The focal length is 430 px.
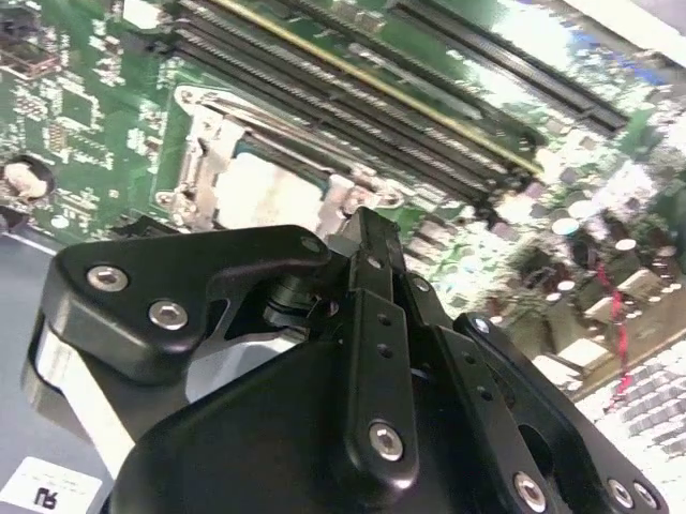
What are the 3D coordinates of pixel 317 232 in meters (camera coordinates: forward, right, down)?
(0.197, -0.011, -0.010)

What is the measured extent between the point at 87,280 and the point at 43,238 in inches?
8.27

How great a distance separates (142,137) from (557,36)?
0.170 meters

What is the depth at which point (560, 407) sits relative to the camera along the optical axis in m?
0.098

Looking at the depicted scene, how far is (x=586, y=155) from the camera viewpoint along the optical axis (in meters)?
0.161

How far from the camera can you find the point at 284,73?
0.159m

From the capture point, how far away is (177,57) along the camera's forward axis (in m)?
0.162

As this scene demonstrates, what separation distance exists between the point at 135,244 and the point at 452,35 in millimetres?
117

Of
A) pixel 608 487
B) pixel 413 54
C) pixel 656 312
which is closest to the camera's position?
pixel 608 487

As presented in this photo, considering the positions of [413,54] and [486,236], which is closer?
[413,54]

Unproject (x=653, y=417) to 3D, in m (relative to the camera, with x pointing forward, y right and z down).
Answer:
(0.225, 0.168, 0.088)

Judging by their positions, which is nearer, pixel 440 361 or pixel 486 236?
pixel 440 361

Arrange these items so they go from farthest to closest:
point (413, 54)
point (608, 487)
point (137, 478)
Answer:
point (413, 54), point (608, 487), point (137, 478)

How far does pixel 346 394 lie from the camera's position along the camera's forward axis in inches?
2.77

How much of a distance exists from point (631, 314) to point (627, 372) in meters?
0.025

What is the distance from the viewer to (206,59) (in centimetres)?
16.0

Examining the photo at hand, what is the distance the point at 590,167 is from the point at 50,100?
0.228 metres

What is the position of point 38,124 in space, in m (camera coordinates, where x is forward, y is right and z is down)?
(0.194, -0.140, -0.060)

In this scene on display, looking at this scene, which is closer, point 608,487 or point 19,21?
point 608,487

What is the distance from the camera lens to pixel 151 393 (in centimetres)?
7.1

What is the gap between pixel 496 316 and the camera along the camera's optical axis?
0.713ft

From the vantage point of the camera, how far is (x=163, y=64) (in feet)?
0.548

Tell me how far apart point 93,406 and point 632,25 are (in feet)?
0.375
